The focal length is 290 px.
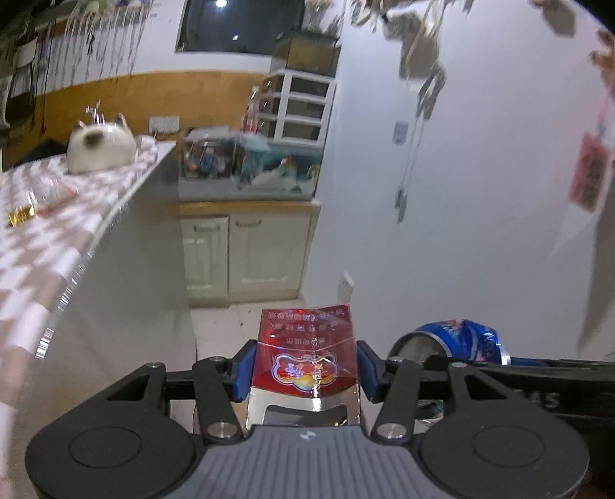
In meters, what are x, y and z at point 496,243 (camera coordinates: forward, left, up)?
(0.424, -0.334, 0.064)

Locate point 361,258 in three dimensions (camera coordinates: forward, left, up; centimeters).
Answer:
(87.6, -16.9, 6.8)

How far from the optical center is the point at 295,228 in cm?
119.3

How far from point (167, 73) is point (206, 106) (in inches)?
12.18

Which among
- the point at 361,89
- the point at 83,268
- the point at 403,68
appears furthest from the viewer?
the point at 361,89

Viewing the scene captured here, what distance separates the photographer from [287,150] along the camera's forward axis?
1028 mm

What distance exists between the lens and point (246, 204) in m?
1.06

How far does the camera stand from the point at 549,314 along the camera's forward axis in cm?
32.5

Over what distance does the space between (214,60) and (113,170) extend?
116.1 cm

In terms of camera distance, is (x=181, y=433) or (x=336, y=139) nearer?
(x=181, y=433)

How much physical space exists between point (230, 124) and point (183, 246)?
77.5 centimetres

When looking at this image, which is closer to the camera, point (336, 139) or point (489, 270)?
point (489, 270)

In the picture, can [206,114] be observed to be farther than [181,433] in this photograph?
Yes

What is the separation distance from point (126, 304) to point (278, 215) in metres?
0.87

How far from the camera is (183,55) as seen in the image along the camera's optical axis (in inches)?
41.44

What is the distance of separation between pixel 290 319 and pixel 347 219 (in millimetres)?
845

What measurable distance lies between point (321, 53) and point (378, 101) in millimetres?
403

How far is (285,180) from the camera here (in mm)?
1102

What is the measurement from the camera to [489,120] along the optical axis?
0.39 metres

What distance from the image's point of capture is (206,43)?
1.07 meters

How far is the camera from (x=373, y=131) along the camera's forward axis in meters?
0.75

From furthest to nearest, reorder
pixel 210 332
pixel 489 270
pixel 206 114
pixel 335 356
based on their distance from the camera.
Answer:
1. pixel 206 114
2. pixel 210 332
3. pixel 489 270
4. pixel 335 356

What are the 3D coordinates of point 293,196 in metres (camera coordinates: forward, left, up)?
(1.146, 0.055, 0.346)
